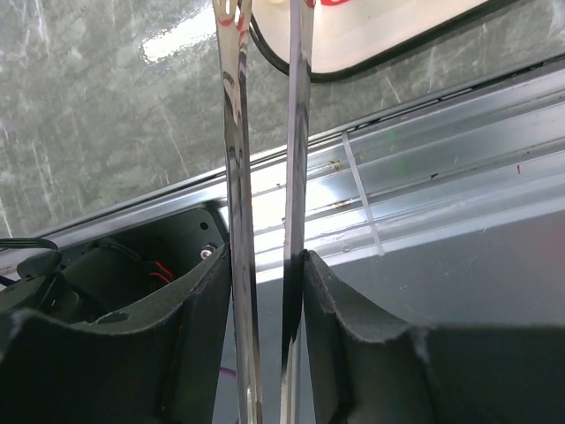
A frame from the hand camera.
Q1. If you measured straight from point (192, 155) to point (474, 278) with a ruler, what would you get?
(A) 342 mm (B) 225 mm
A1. B

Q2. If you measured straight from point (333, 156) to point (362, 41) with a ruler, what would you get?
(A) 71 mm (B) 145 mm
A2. A

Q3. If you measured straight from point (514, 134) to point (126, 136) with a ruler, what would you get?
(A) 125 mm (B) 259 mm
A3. B

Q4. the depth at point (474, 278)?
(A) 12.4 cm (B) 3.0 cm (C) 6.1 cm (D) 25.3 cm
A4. D

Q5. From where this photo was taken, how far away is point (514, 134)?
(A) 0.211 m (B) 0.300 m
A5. A

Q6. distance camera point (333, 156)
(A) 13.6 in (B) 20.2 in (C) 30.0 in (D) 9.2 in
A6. D

